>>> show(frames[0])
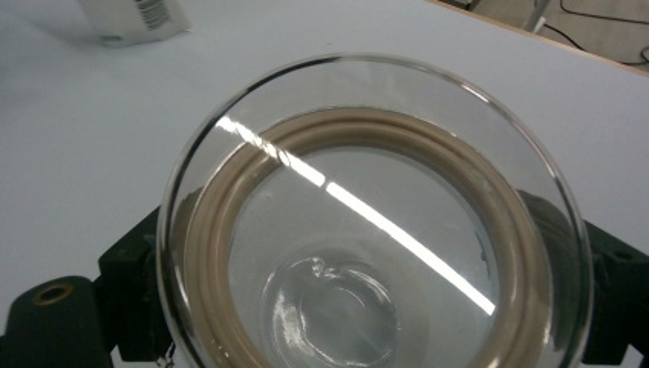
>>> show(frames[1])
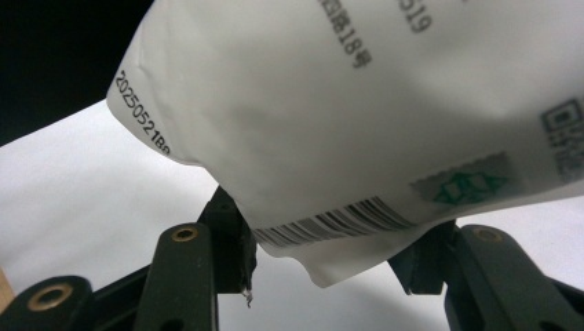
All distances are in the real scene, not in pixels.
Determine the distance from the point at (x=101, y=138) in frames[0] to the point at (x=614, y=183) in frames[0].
36.3 cm
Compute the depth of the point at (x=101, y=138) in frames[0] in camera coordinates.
24.2 cm
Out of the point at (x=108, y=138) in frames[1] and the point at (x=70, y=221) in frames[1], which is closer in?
the point at (x=70, y=221) in frames[1]
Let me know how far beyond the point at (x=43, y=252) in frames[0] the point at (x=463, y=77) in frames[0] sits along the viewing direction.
9.4 cm
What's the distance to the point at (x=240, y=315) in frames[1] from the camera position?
14.0 cm
